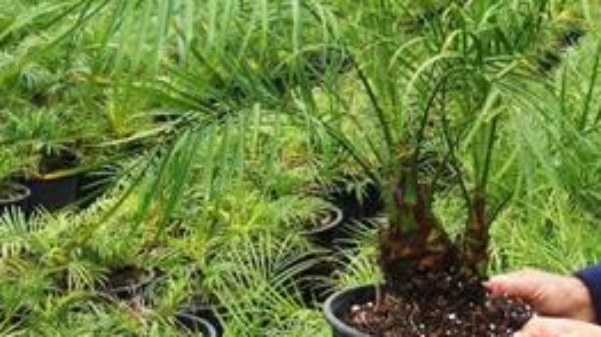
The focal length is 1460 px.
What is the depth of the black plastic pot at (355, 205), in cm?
502.7
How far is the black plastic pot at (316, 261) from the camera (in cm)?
439.6
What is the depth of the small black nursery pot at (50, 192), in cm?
542.6
